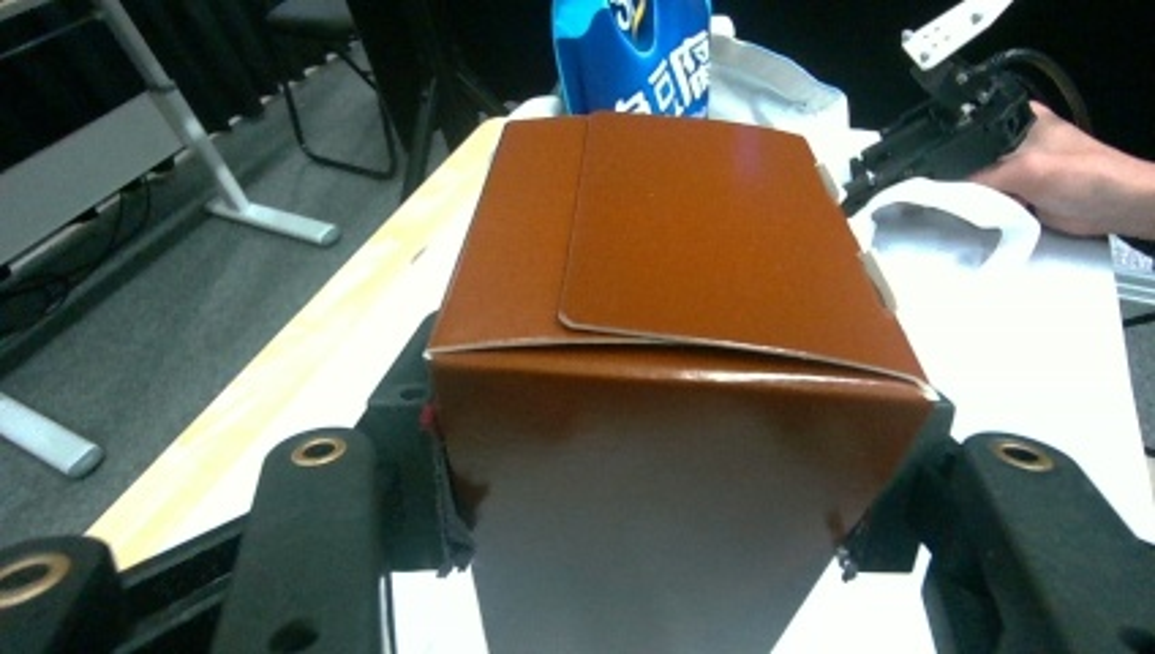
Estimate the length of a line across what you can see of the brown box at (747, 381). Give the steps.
Actual size ≈ 5.3 cm
Opposite edges: (434, 387), (922, 378)
Size in the image = sqrt((922 - 434)^2 + (387 - 378)^2) = 488 px
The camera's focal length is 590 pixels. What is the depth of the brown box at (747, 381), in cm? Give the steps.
Distance from the camera = focal length * actual size / size in the image = 590 * 5.3 / 488 = 6.4 cm
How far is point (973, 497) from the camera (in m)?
0.068
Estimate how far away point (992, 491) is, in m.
0.065
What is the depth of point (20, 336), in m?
1.489
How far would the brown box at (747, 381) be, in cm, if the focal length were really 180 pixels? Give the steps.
Distance from the camera = focal length * actual size / size in the image = 180 * 5.3 / 488 = 2.0 cm
